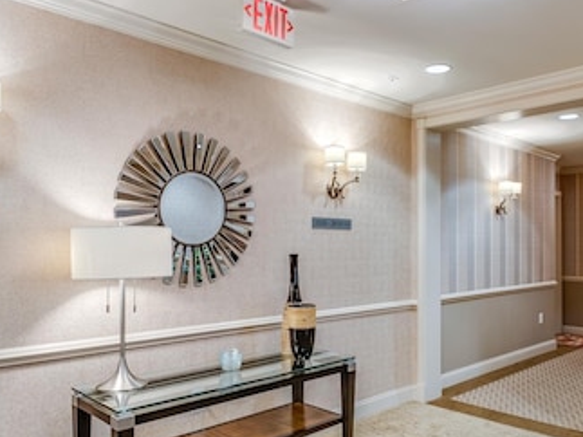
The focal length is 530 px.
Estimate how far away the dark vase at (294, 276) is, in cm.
341.7
